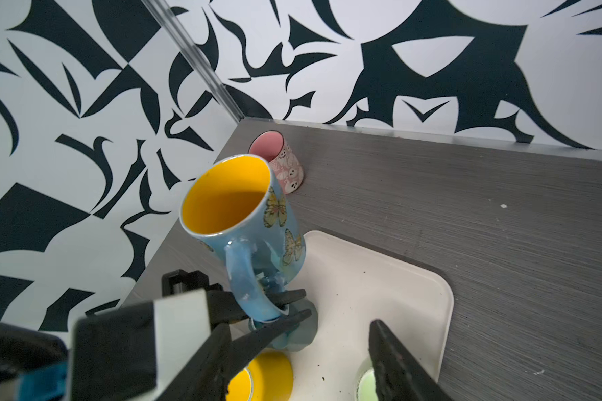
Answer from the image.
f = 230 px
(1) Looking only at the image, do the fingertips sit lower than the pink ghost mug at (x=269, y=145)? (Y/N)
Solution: Y.
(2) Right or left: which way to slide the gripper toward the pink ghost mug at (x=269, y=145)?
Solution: Left.
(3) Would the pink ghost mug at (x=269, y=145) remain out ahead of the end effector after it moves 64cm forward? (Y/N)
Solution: N.
